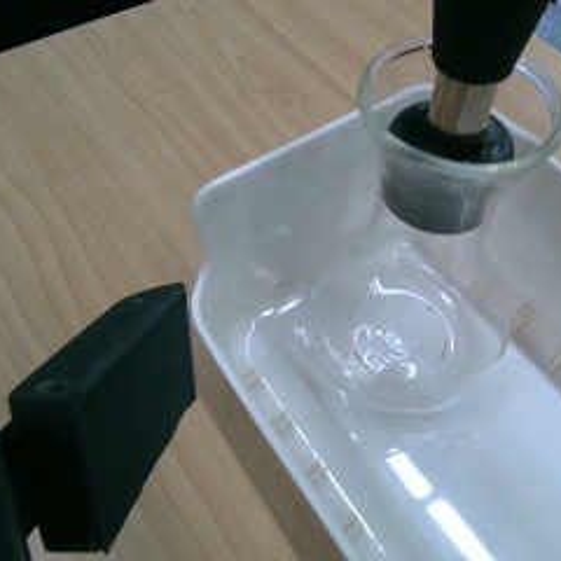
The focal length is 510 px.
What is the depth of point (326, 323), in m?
0.251
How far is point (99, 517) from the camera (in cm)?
6.5
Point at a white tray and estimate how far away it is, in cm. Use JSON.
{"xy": [520, 475], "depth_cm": 21.8}
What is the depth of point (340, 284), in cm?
26.2
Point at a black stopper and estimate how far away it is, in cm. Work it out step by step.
Location: (482, 29)
Edges: (433, 42), (524, 42)
Size in pixels = 524 − 433 = 91 px
Real size ≈ 2.0 cm
Distance = focal length × real size ÷ size in pixels = 510 × 2.0 ÷ 91 = 11.2 cm
